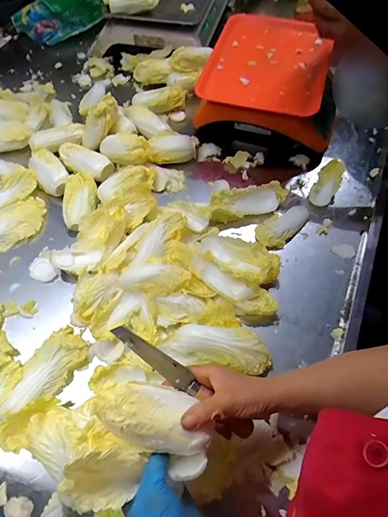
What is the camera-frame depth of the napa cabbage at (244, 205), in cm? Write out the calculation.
Edge pixels: (210, 205), (287, 194)
True size across the line of sight ≈ 14.6 cm
Size in the image = √((287 - 210)² + (205 - 194)²) = 78 px
Focal length ≈ 330 px
Distance from the camera = focal length × true size / size in the image = 330 × 14.6 / 78 = 61.8 cm
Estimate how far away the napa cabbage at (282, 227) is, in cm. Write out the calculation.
Edge pixels: (261, 245), (303, 205)
True size across the line of sight ≈ 10.5 cm
Size in the image = √((303 - 261)² + (245 - 205)²) = 58 px
Distance from the camera = focal length × true size / size in the image = 330 × 10.5 / 58 = 59.7 cm
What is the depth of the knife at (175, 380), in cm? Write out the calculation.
Edge pixels: (117, 327), (248, 436)
True size across the line of sight ≈ 20.3 cm
Size in the image = √((248 - 117)² + (436 - 327)²) = 170 px
Distance from the camera = focal length × true size / size in the image = 330 × 20.3 / 170 = 39.4 cm
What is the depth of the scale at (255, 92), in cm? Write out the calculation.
Edge pixels: (287, 18), (287, 157)
True size across the line of sight ≈ 29.7 cm
Size in the image = 157 - 18 = 139 px
Distance from the camera = focal length × true size / size in the image = 330 × 29.7 / 139 = 70.5 cm
